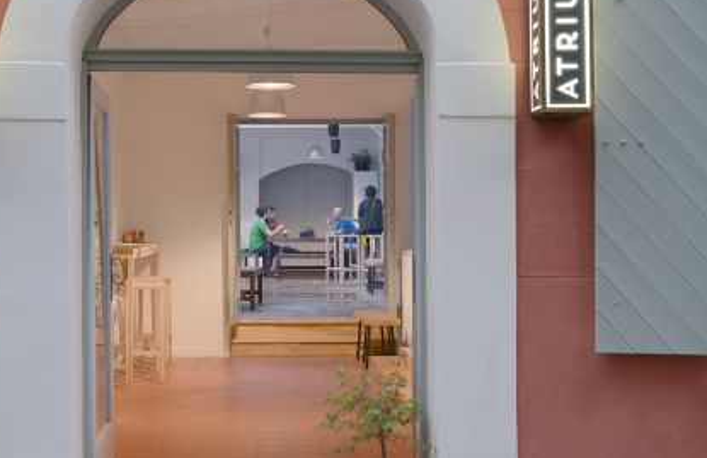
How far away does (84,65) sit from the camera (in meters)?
4.87

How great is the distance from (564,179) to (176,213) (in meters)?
6.07

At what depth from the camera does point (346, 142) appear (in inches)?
946

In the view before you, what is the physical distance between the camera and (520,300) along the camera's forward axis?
471 cm

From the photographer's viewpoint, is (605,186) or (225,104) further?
(225,104)

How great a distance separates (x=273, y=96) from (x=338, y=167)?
1511cm

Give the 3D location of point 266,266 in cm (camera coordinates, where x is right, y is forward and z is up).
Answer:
(-170, 1830, -73)

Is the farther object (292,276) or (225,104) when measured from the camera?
(292,276)

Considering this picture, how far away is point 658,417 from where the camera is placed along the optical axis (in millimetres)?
4781

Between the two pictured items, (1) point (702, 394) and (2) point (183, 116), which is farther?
(2) point (183, 116)

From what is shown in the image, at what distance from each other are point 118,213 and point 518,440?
6.16 meters

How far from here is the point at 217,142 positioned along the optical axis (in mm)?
10113

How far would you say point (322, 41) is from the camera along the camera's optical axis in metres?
5.25

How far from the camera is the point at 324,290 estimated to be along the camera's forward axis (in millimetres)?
17084

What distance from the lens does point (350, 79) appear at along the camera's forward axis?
10.5 meters

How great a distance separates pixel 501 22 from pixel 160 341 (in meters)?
4.89

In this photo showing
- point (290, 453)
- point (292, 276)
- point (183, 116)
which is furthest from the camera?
point (292, 276)

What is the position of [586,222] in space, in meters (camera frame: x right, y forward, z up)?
(1.13, 4.72, 0.04)

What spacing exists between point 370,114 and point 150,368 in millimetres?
3606

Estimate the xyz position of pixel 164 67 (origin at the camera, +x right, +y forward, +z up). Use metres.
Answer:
(-1.01, 4.92, 0.87)

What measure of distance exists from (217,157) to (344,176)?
1497 centimetres

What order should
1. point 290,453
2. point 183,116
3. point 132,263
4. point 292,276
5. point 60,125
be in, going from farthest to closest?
1. point 292,276
2. point 183,116
3. point 132,263
4. point 290,453
5. point 60,125

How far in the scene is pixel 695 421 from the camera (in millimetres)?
4792
